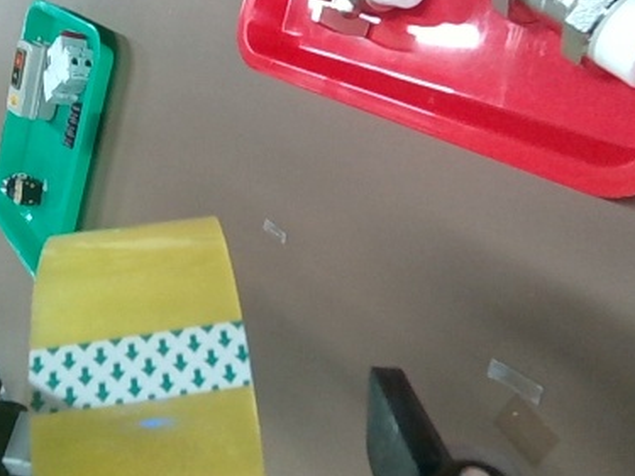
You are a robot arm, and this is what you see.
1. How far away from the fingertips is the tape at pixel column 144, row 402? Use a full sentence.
The Euclidean distance from the gripper fingertips to the tape at pixel column 144, row 402 is 1.0 centimeters.
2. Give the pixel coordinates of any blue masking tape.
I can't spot any blue masking tape.
